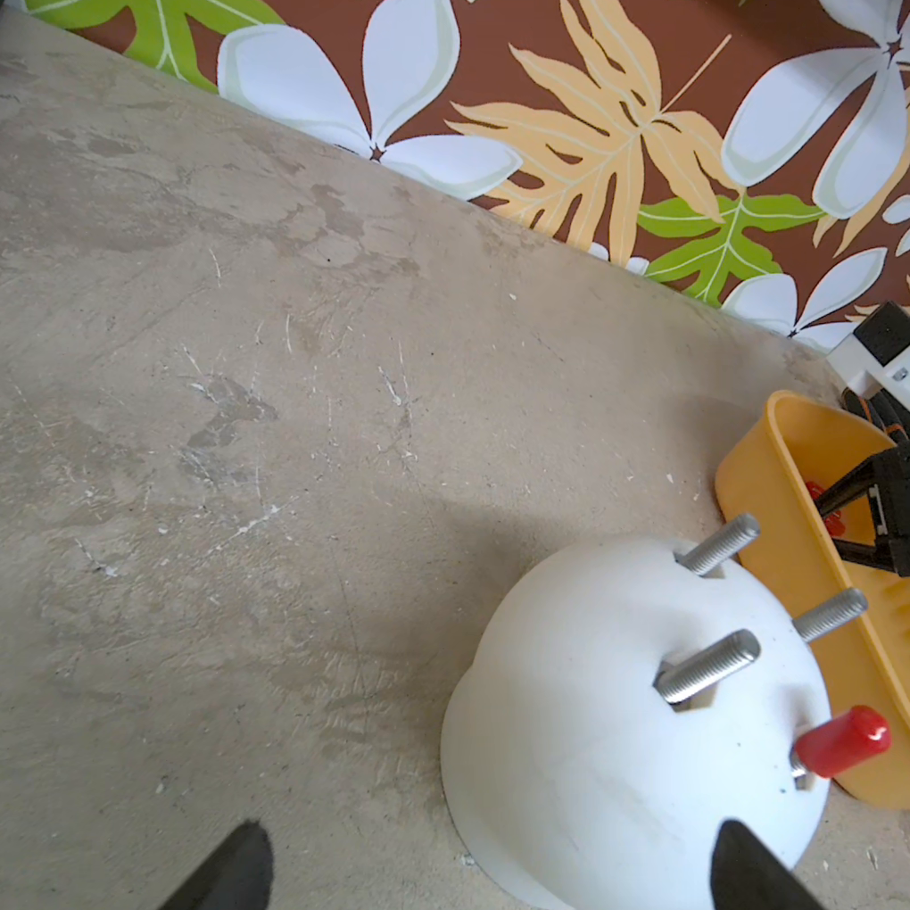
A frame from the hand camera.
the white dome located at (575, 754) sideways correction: 20 mm right
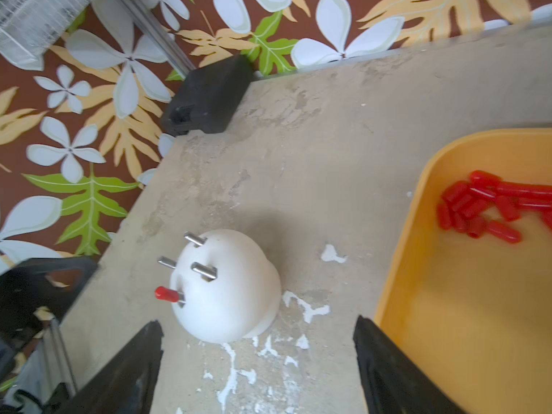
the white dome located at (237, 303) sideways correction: 20 mm left
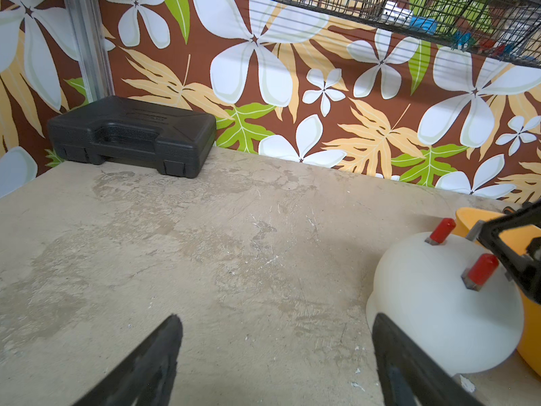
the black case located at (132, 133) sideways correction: 248 mm left
